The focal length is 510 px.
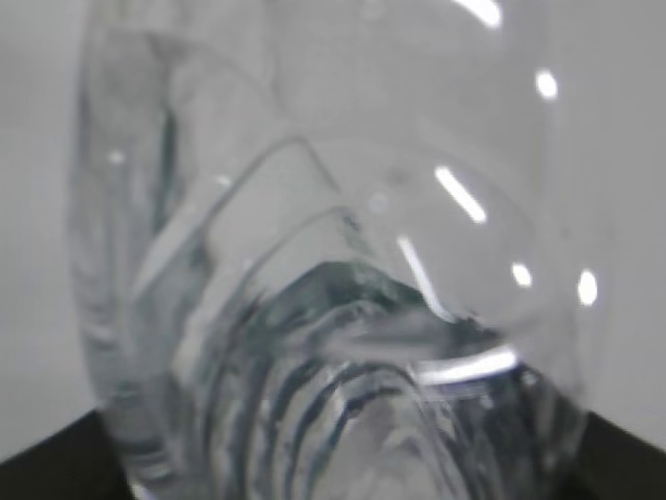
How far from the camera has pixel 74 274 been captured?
0.848 feet

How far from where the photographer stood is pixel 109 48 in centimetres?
30.5

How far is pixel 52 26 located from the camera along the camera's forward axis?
288 mm

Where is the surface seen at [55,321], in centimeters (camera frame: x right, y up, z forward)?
(-13.2, -4.2, 24.4)

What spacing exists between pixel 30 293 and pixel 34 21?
0.488 feet

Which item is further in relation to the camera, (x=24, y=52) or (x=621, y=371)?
(x=621, y=371)

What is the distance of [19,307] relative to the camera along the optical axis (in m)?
0.228

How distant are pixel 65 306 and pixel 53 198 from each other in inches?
2.17

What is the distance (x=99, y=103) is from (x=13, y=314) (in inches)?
5.04

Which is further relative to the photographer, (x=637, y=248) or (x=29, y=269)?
(x=637, y=248)

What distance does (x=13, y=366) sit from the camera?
0.719ft

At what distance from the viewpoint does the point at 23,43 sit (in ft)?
0.872

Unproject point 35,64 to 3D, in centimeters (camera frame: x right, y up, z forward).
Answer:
(-15.7, 8.8, 27.0)

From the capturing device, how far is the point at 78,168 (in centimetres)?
27.7

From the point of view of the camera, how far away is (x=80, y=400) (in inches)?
9.69

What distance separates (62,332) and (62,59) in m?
0.153

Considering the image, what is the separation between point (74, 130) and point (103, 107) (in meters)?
0.022

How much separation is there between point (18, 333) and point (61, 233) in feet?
0.182

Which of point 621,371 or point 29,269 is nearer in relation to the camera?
point 29,269

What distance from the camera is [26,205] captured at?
244mm

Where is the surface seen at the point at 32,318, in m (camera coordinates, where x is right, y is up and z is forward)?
(-0.137, -0.039, 0.233)
